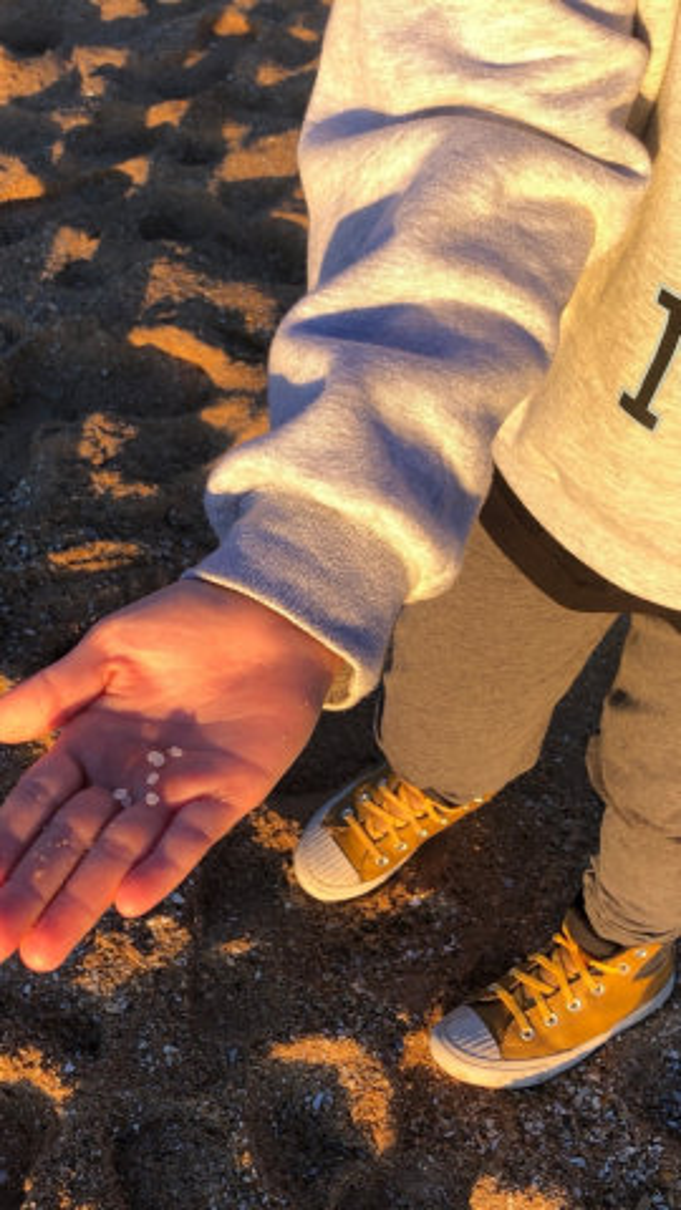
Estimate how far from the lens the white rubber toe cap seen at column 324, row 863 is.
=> 157.0 cm, roughly.
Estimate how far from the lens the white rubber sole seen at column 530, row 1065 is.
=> 149.1 cm, roughly.
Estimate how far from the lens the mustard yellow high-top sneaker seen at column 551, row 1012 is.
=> 150.1 cm, roughly.
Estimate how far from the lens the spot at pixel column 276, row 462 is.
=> 106.9 cm, roughly.
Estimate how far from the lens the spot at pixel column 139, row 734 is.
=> 111.3 cm, roughly.
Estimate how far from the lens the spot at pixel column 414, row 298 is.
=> 107.3 cm, roughly.
